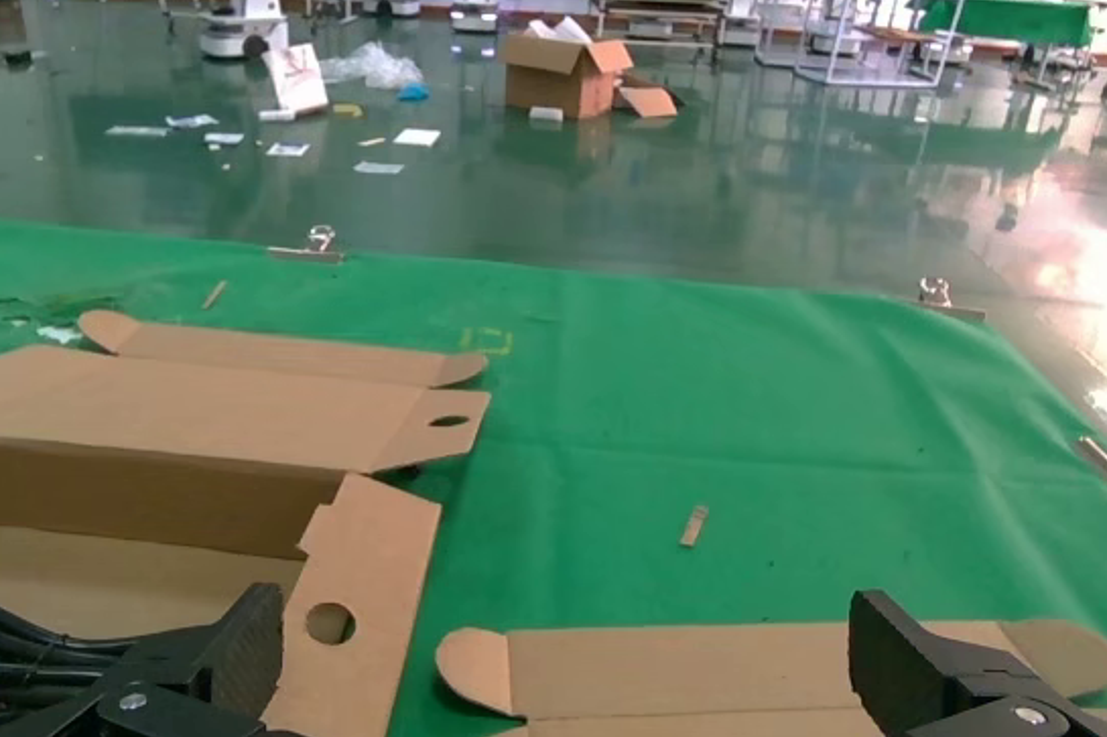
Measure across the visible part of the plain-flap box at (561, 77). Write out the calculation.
Physical span ≈ 55.6 cm
Opposite edges: (507, 73), (614, 81)
Span in the image = √((614 - 507)² + (81 - 73)²) = 107 px
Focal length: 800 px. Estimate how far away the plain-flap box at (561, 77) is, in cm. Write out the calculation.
Depth = focal length × physical span / span in the image = 800 × 55.6 / 107 = 415.7 cm
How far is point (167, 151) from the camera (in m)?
3.29
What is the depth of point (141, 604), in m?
0.38
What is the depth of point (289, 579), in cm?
39.6
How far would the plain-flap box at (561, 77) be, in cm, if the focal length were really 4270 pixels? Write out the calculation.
Depth = focal length × physical span / span in the image = 4270 × 55.6 / 107 = 2218.8 cm
